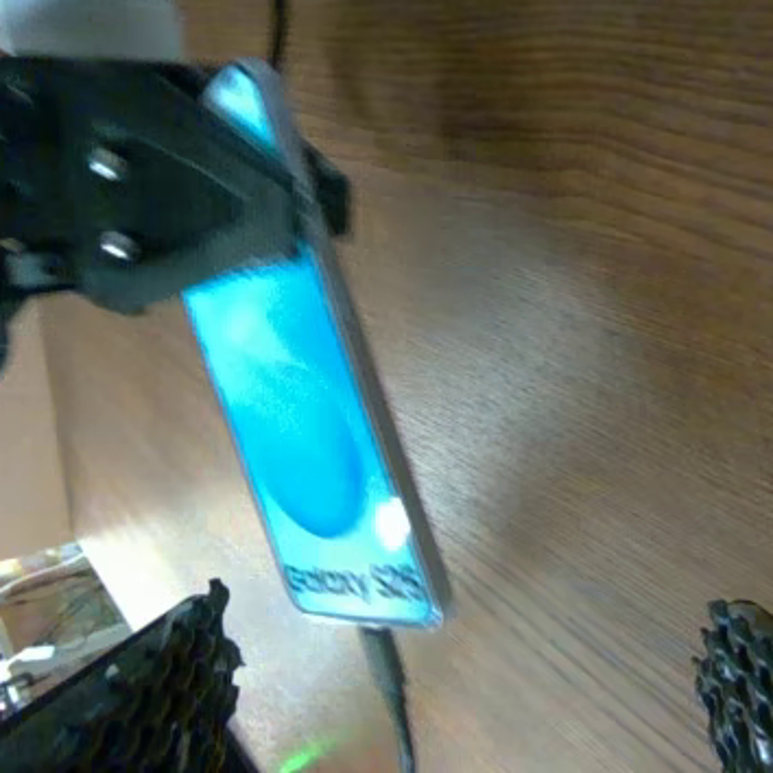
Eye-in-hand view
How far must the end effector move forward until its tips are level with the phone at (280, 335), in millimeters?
105
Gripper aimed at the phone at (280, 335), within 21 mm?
No
